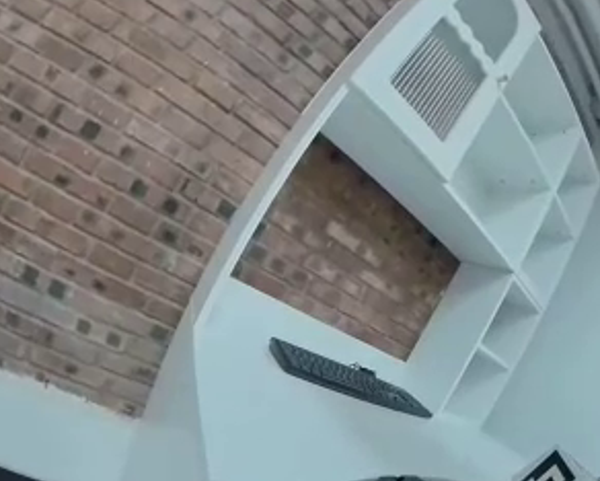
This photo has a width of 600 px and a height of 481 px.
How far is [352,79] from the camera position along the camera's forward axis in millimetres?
568

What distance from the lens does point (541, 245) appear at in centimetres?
101.2

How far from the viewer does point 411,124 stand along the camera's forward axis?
61.4 cm

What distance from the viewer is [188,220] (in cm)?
81.6

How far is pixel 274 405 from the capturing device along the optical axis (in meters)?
0.375

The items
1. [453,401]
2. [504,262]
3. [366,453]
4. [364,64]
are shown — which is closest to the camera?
[366,453]

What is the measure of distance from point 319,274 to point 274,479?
0.726 m

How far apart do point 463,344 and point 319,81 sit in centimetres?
87.9

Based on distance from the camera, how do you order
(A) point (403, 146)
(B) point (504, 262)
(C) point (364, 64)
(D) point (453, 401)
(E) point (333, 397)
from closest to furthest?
(E) point (333, 397), (C) point (364, 64), (A) point (403, 146), (B) point (504, 262), (D) point (453, 401)

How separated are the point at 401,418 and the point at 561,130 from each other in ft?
3.896

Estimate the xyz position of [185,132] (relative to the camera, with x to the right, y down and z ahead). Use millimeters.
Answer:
(-281, -266, 801)

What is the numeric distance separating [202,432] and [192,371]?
14.4 centimetres

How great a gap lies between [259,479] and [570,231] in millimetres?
1269

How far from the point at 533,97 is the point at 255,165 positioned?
3.179 feet

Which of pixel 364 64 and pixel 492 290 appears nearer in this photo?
pixel 364 64

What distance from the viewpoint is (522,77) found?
889mm

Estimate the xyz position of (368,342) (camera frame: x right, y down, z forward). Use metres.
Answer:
(0.225, 0.342, 1.003)

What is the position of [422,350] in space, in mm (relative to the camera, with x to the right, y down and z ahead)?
(401, 362, 938)

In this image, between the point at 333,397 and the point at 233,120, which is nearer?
the point at 333,397

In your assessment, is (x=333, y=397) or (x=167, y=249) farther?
(x=167, y=249)

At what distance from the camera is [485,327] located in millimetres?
779

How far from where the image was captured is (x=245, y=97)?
2.740 feet

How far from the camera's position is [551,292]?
0.892 metres
